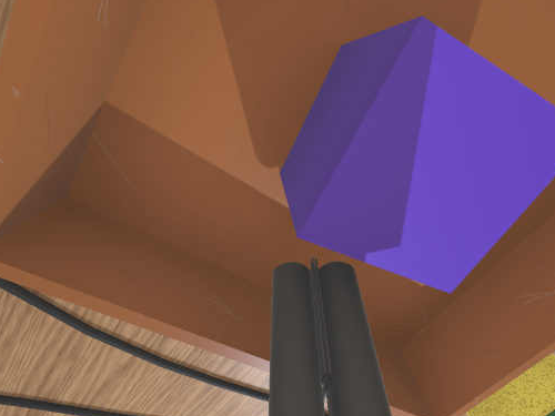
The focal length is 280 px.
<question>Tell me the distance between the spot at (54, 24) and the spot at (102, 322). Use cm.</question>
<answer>14.7 cm</answer>
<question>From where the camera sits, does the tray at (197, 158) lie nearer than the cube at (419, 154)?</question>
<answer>no</answer>
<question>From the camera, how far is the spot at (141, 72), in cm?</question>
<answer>10.0 cm</answer>
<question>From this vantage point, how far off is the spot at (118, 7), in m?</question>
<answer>0.079 m</answer>
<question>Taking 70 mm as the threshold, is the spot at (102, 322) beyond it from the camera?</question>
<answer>yes</answer>
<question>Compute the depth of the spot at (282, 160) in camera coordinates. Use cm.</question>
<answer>11.9 cm</answer>
